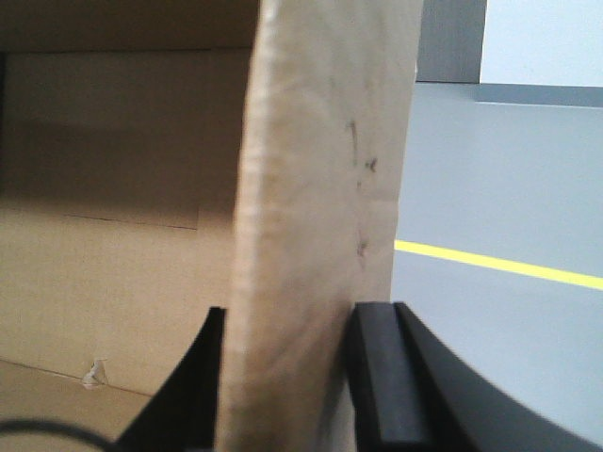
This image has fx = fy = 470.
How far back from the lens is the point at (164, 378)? 34.8 cm
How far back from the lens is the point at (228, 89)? 34.3 cm
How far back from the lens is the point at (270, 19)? 7.6 cm
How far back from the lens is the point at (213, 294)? 34.3 cm
